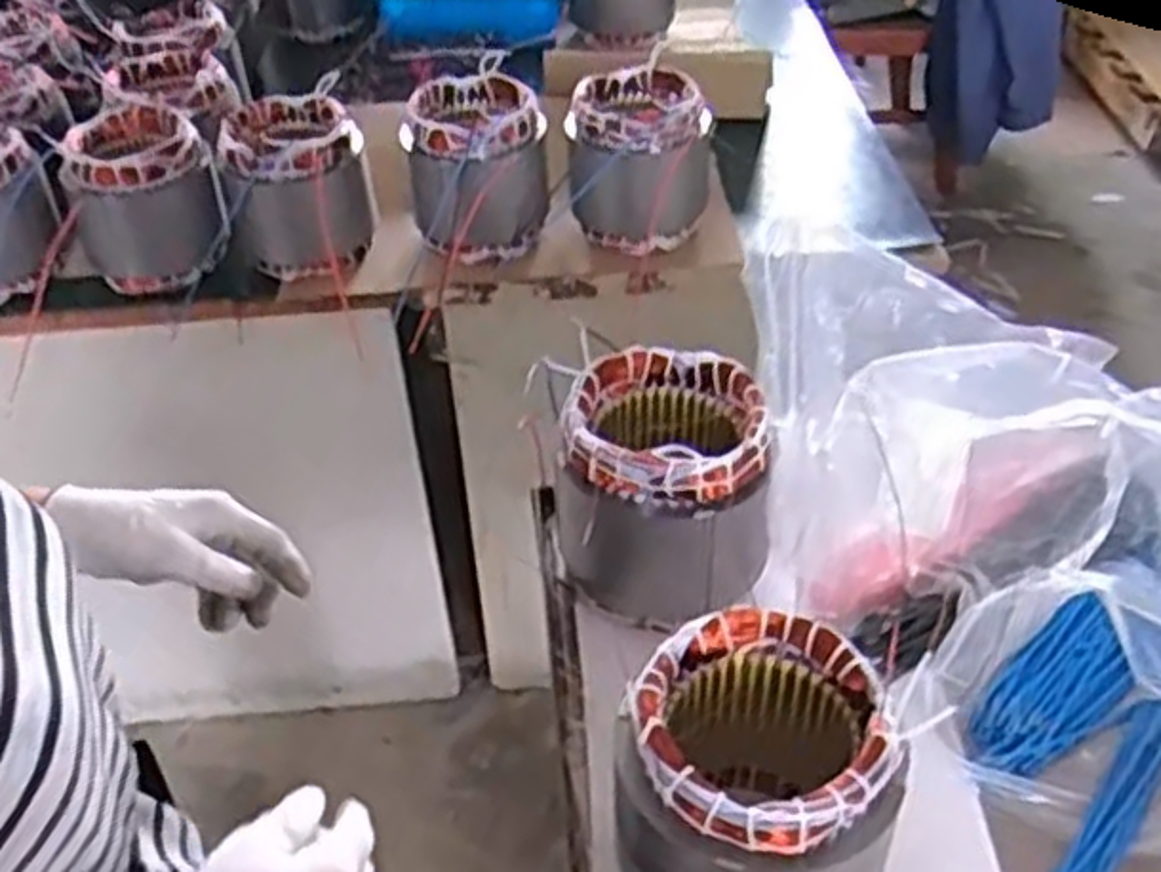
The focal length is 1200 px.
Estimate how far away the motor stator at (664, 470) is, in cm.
86.7
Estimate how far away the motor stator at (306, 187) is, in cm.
135.6
